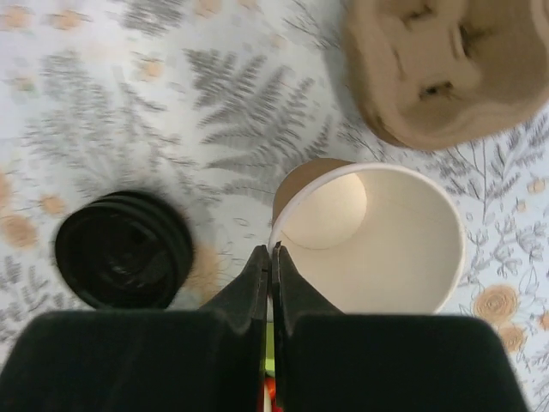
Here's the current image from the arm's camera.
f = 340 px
Camera-to-spot at pixel (506, 45) range, in inches? Return JSON.
=> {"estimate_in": 7.3}
Camera-to-spot at pixel (392, 86) range, in inches? Return JSON.
=> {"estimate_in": 6.8}
Camera-to-spot at pixel (65, 293) range, in inches? Return JSON.
=> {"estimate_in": 11.2}
